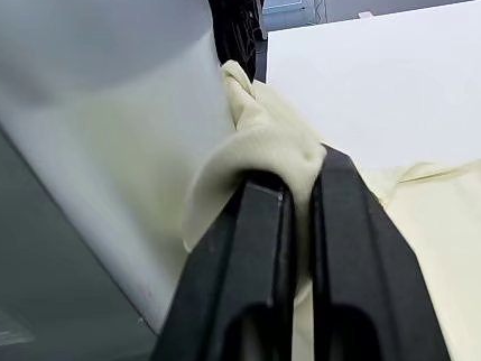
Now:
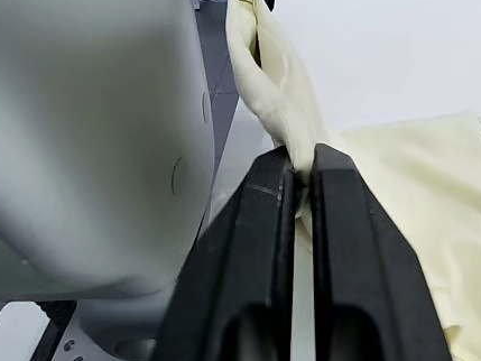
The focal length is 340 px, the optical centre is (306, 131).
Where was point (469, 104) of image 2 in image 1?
[464, 140]
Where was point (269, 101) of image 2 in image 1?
moved
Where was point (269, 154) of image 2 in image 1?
on the gripper
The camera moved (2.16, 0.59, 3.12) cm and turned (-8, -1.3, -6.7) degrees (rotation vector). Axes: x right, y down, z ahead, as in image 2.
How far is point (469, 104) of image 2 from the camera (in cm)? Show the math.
Match in image 1: (464, 140)
Lens distortion: small
With the camera's turn undone = (464, 140) rotated by (8, 1.3, 6.7) degrees = (474, 111)
Parallax in y = 111 - 104 = 7 px, too small to triangulate
Depth ≈ 37.2 cm
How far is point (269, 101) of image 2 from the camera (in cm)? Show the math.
Match in image 1: it moved, so can't triangulate
Depth ≈ 9.0 cm
